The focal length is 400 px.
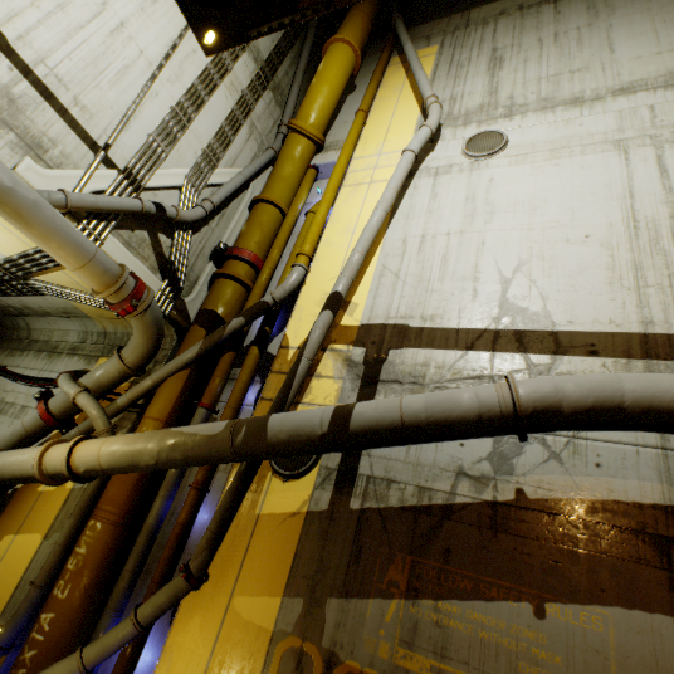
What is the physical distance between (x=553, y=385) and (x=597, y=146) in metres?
5.25

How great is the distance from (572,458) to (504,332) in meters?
1.75

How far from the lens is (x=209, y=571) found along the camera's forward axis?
16.7 ft

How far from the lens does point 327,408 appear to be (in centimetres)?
443

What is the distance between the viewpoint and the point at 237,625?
4.63m

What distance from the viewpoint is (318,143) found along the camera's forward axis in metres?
9.40

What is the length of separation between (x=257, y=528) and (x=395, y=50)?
12558mm

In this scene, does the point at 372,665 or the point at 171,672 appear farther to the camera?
the point at 171,672

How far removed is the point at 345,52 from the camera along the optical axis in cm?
926

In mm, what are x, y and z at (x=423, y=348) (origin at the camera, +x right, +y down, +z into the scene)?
(1221, 164, 5751)

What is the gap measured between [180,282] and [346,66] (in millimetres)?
6377

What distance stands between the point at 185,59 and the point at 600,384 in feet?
28.6

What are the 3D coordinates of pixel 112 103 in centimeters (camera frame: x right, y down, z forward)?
(-359, -373, 631)

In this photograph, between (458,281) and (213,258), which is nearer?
(458,281)

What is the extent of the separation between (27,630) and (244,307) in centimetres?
571

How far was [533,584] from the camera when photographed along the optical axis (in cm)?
392

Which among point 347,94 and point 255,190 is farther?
point 347,94

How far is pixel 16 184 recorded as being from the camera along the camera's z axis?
15.4 feet

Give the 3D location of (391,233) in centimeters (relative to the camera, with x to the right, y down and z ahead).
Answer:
(99, -189, 729)

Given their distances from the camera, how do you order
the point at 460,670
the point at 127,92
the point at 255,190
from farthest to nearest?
the point at 255,190 → the point at 127,92 → the point at 460,670

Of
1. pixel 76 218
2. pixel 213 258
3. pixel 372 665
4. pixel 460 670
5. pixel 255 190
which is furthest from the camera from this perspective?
pixel 255 190

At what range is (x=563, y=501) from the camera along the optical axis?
4196 millimetres

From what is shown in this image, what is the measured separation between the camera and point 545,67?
8.39 m
